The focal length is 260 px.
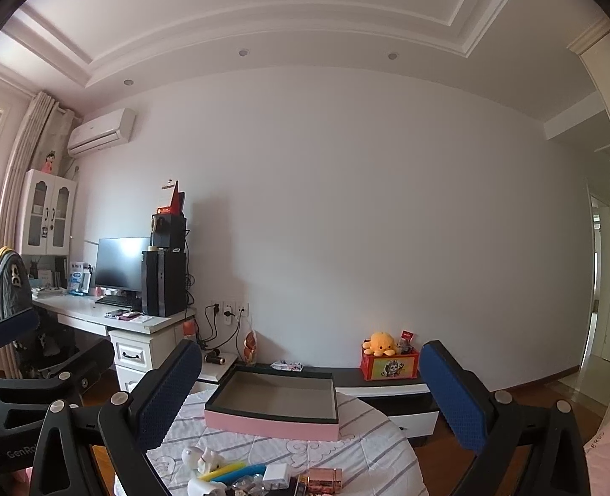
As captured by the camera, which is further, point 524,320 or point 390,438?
point 524,320

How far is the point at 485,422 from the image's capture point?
0.054m

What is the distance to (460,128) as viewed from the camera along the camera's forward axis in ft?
5.366

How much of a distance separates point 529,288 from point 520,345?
0.468 m

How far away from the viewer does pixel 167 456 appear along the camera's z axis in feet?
0.999

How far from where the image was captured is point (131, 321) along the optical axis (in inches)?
42.84

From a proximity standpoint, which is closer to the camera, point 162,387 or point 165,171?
point 162,387

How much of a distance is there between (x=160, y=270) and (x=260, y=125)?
45.73 inches

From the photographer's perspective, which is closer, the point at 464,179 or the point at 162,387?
the point at 162,387

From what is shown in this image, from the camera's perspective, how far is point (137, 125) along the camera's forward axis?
5.698ft

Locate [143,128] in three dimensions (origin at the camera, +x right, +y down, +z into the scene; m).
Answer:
(-1.360, -1.039, 1.730)

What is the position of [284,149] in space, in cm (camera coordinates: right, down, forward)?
(-13.8, -65.8, 165.7)

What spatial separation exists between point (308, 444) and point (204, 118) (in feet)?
6.691

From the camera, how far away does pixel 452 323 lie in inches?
60.00

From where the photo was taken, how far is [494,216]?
1574 millimetres

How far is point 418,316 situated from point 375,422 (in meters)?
1.212

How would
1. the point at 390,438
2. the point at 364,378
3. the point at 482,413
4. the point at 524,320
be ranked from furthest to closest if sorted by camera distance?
the point at 524,320
the point at 364,378
the point at 390,438
the point at 482,413

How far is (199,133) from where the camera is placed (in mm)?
1696

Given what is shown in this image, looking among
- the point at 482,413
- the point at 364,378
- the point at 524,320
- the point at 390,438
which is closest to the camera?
the point at 482,413

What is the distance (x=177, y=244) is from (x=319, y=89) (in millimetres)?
1474

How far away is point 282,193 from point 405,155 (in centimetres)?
87.6

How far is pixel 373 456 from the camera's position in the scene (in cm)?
35.4

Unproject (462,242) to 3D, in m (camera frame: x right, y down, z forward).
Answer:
(1.084, -0.056, 1.567)
